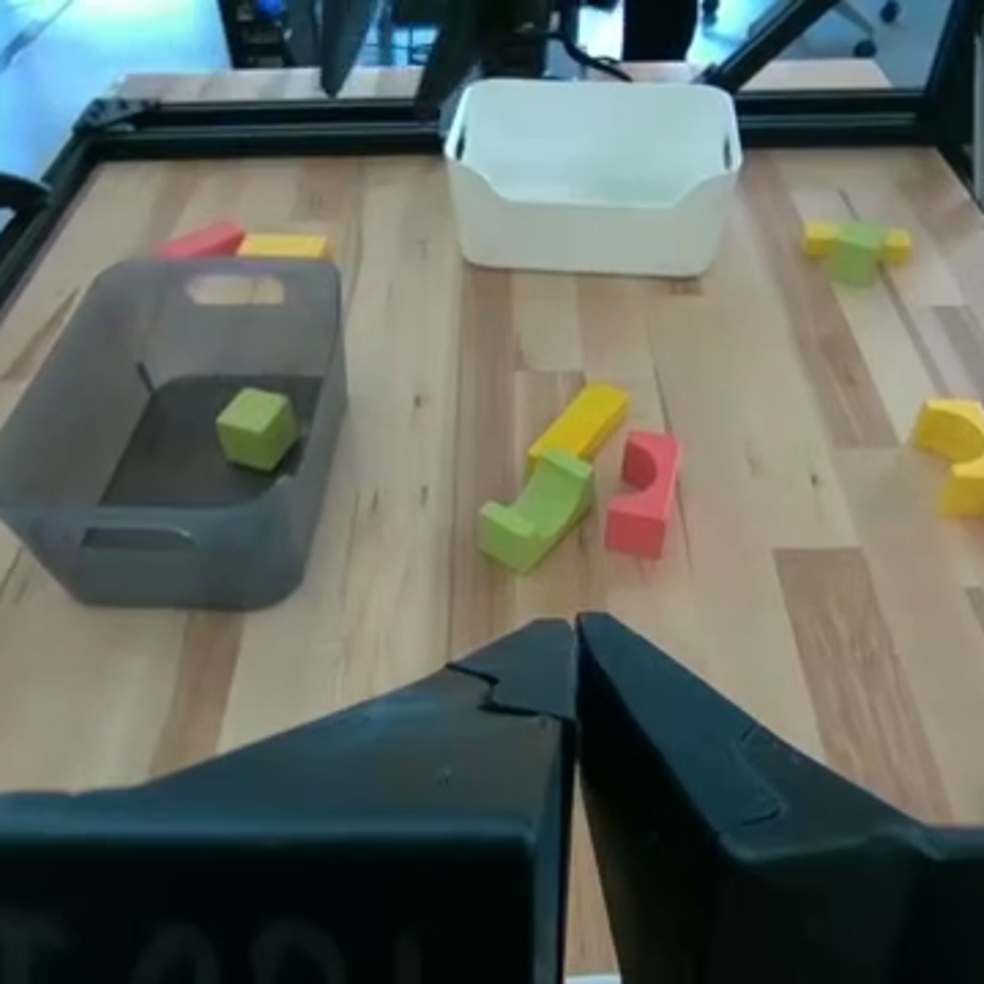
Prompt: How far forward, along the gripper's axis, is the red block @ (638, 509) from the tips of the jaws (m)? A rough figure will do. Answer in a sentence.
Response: Ignoring sideways offset, the red block @ (638, 509) is ahead of the fingertips along the tool axis by 0.31 m.

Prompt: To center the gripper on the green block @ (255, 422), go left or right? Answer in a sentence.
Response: Relative to my fingers, the green block @ (255, 422) is on my left.

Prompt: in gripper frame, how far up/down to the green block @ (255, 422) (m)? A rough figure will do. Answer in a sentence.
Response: The TCP, moving up or down in the tool frame to center on the green block @ (255, 422), needs to go 0.07 m down.

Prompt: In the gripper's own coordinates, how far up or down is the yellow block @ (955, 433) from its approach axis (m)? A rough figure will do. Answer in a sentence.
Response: For the arm to point straight at the yellow block @ (955, 433), its up/down shift in the end effector's frame is 0.07 m down.

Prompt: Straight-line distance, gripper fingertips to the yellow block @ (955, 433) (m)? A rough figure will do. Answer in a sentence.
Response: The yellow block @ (955, 433) lies roughly 0.45 m from the fingertips.

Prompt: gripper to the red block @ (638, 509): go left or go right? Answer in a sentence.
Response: Horizontally, the red block @ (638, 509) is offset from the gripper to the right.

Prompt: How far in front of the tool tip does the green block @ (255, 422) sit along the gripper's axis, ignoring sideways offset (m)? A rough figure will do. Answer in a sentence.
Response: Only counting the approach direction, the green block @ (255, 422) is forward of the fingertip plane by 0.37 m.

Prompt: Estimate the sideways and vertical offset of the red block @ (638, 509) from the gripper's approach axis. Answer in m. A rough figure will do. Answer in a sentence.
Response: The alignment correction needed for the red block @ (638, 509) in the gripper frame is 0.06 m right and 0.10 m down.

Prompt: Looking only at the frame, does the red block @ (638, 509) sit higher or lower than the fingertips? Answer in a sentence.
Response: In the frame, the red block @ (638, 509) appears higher than the fingertips.

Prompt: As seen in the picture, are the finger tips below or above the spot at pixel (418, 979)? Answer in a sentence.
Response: In the picture, the finger tips are above the spot at pixel (418, 979).

